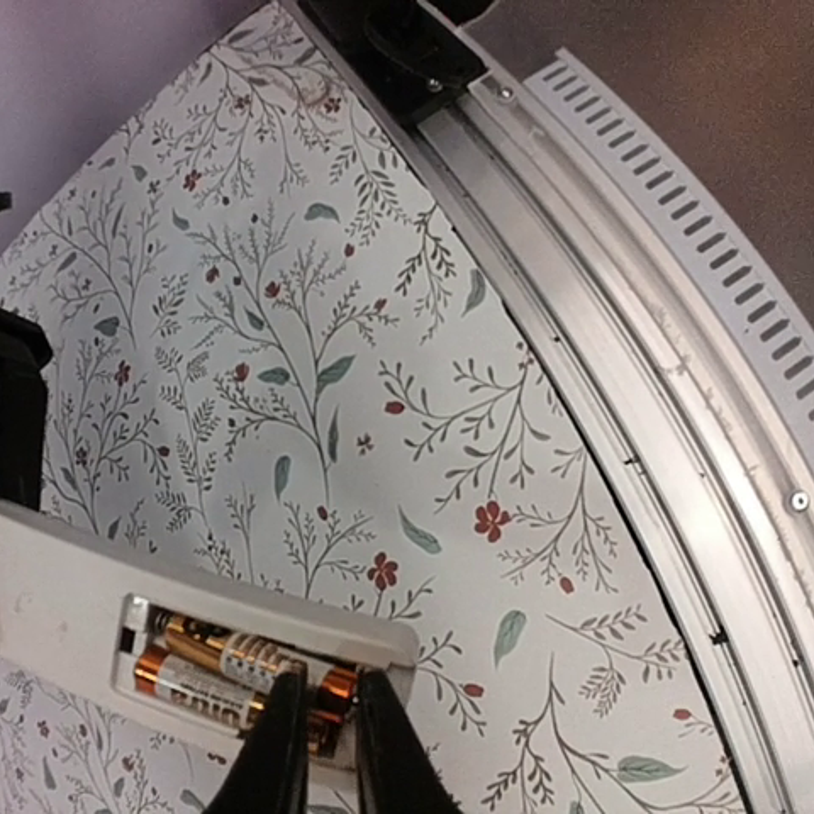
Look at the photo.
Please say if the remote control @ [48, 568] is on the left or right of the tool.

Left

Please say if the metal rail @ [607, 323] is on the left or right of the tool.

Right

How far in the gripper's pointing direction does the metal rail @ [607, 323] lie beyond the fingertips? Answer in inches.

Approx. 7.6 in

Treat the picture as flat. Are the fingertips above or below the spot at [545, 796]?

Above

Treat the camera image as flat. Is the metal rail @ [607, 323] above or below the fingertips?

Above

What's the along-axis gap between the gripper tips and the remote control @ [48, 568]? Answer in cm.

Approx. 2.7 cm

